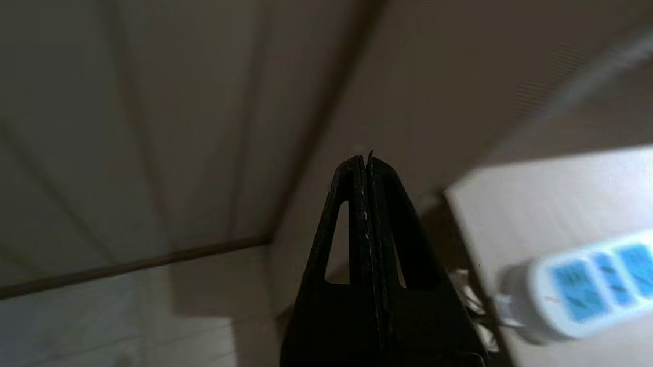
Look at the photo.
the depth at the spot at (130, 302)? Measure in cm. 86.3 cm.
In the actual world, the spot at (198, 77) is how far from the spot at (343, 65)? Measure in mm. 180 mm.
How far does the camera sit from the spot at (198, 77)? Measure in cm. 41.9 cm.
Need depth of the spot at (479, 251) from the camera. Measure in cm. 29.9 cm.
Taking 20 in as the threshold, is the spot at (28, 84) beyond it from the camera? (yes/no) No.
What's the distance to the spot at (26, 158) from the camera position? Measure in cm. 43.4 cm.
